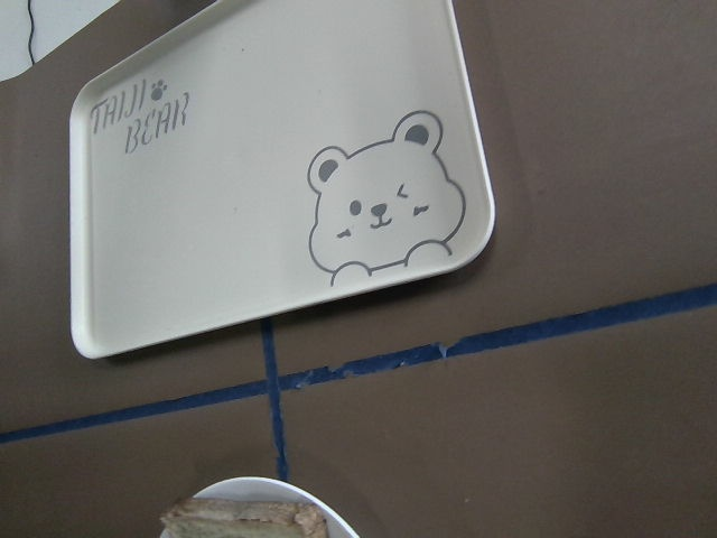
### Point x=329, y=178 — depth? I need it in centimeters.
36.5 centimeters

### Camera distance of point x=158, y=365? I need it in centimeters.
41.1 centimeters

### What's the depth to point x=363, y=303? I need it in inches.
13.2 inches

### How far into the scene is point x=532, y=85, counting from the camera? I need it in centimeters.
30.8 centimeters

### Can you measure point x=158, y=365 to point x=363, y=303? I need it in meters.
0.187 meters

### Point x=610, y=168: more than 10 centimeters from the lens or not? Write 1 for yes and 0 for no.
1

